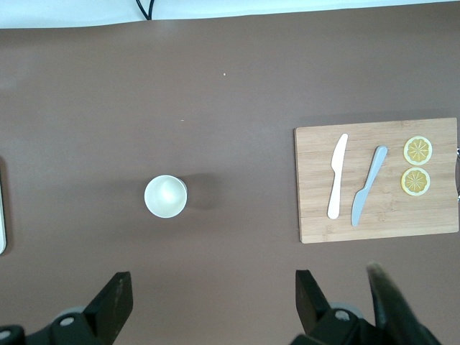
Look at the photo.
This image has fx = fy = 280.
the cup along-axis distance ahead of gripper: 0.395m.
